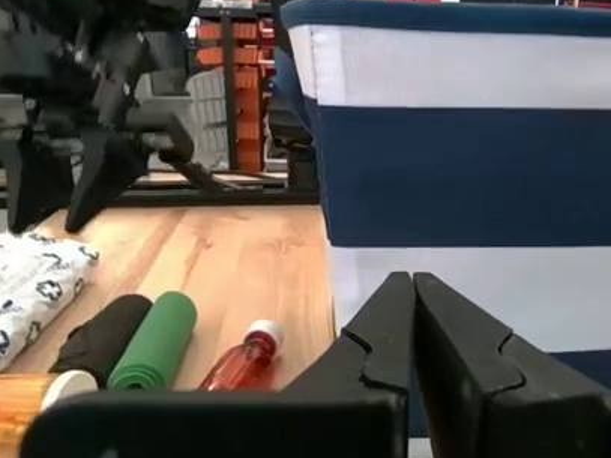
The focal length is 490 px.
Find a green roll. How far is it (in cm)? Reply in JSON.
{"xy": [146, 370], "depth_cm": 32.5}
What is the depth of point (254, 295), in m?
0.49
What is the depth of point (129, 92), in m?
0.40
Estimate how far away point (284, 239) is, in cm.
62.0
